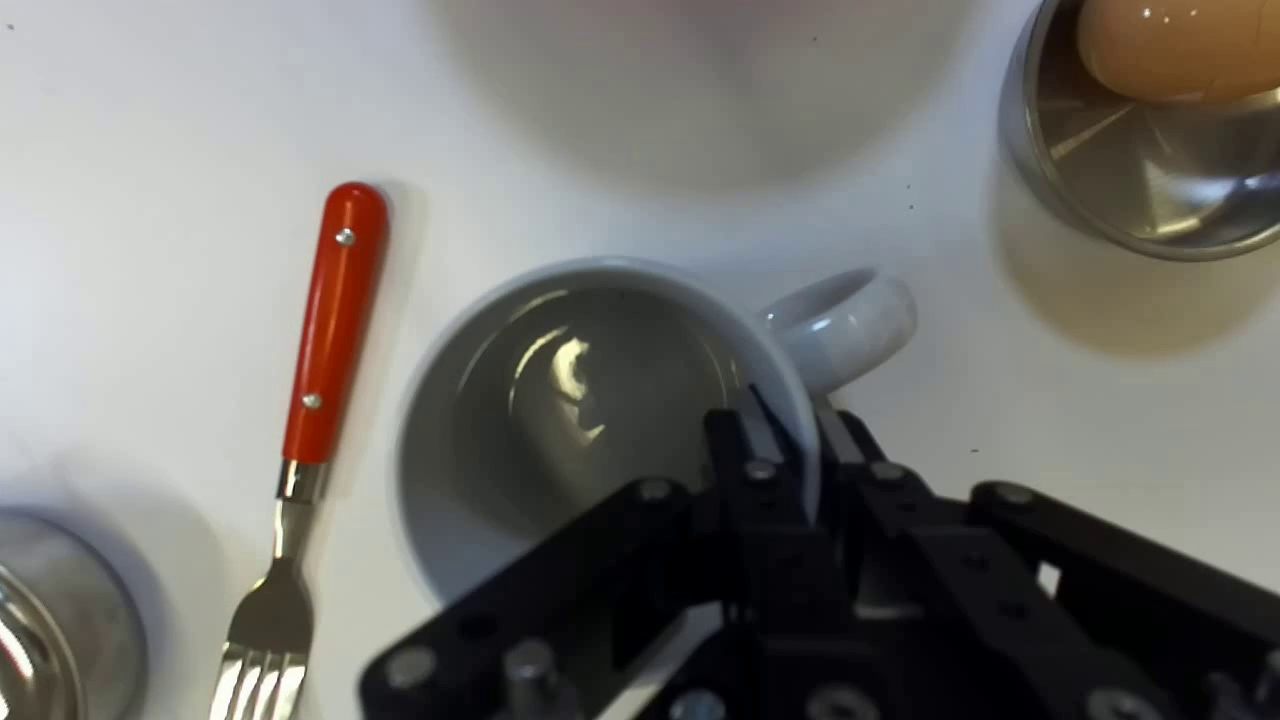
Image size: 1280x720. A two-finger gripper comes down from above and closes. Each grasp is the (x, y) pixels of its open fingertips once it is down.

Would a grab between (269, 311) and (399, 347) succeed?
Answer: Yes

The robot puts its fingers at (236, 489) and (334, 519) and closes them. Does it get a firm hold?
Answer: No

